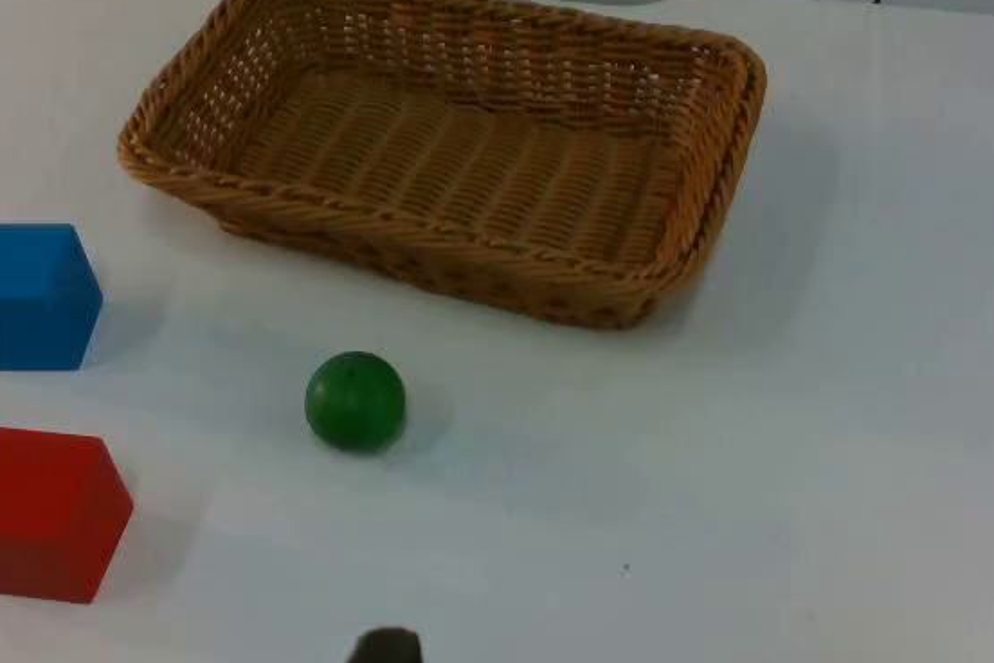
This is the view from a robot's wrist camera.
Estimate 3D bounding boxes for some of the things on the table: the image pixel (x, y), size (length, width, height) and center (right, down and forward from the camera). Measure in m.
green ball: [355, 402], [0.040, 0.031, 0.039], [-0.060, 0.036, 0.473] m

